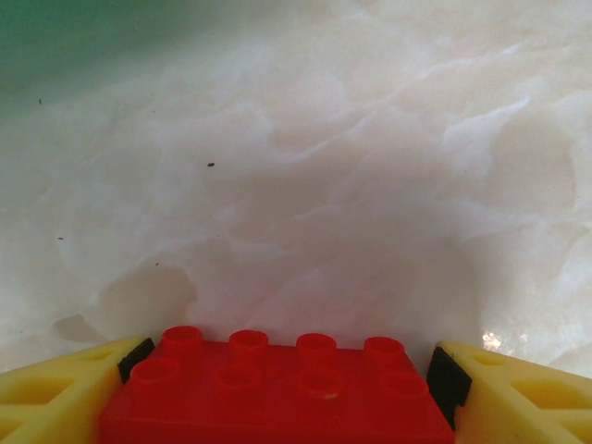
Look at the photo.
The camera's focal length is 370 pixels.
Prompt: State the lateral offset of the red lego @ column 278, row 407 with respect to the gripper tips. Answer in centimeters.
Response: left 0.3

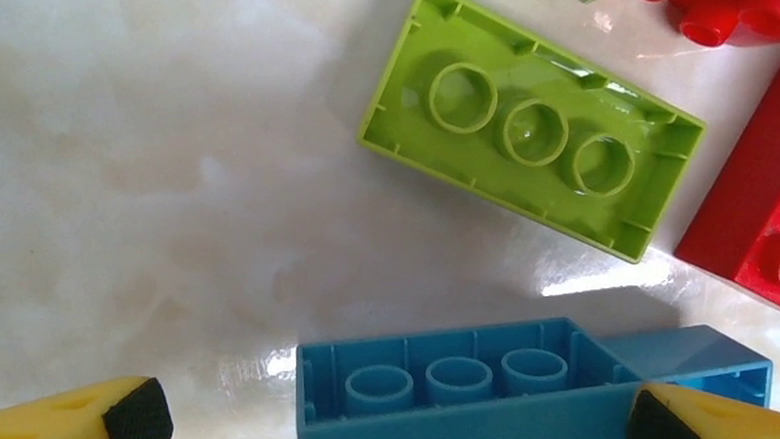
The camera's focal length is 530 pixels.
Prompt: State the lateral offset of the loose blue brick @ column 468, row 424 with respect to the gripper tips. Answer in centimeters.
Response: right 1.2

